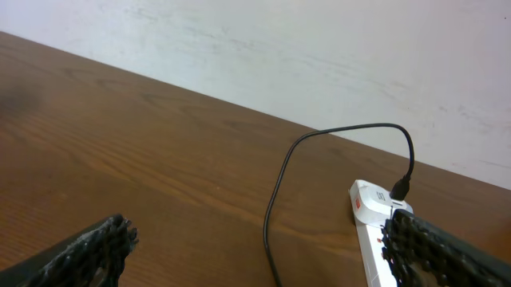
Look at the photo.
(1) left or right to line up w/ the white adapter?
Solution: right
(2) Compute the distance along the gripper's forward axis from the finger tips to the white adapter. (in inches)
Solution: 7.6 inches
